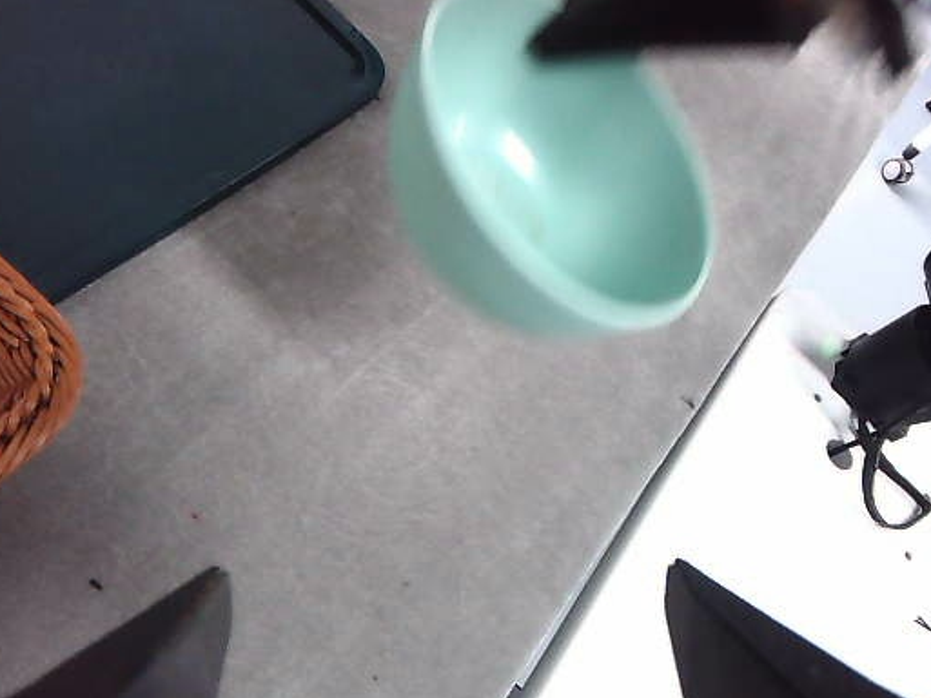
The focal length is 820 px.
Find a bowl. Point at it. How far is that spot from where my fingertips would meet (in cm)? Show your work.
Where the fingertips would meet: at (457, 586), depth ~ 12.3 cm
Bowl: at (585, 171), depth ~ 34.8 cm
Ahead = object depth - fingertip depth = 34.8 - 12.3 = 22.5 cm
Right of the fingertips ~ 5.6 cm
Down from the fingertips ~ -12.2 cm
Distance = sqrt(ahead**2 + right**2 + down**2) = sqrt(22.5**2 + 5.6**2 + (-12.2)**2) = 26.2 cm
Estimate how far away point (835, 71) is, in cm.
70.5
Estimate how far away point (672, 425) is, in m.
0.457
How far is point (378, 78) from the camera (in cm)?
46.4
